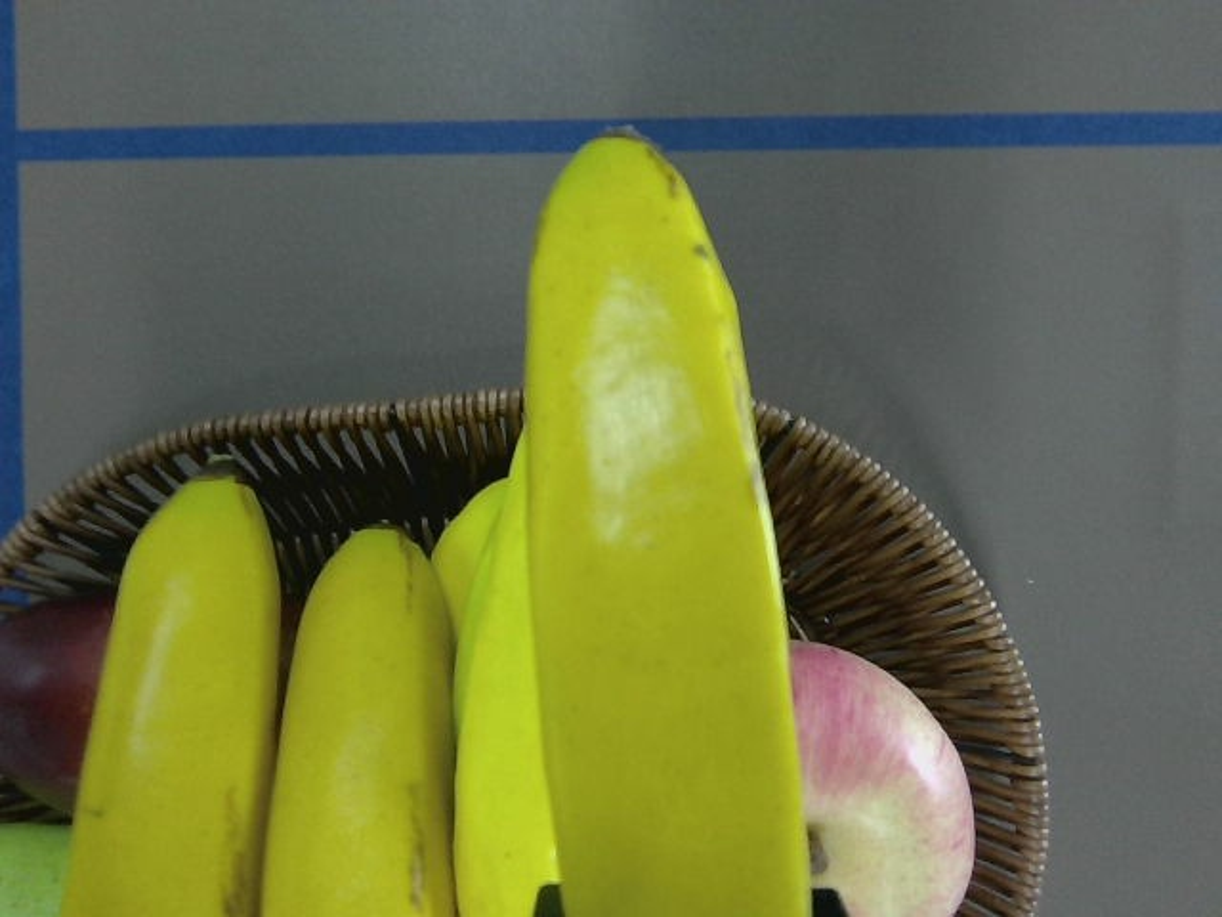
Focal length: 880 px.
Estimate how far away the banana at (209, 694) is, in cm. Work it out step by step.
Actual size ~ 3.6 cm
Endpoints: (99, 683), (274, 702)
Size in the image = sqrt((274 - 99)**2 + (702 - 683)**2) = 176 px
Depth = focal length * actual size / size in the image = 880 * 3.6 / 176 = 18.0 cm
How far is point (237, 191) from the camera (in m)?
0.281
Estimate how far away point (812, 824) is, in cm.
20.0
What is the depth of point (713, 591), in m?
0.101
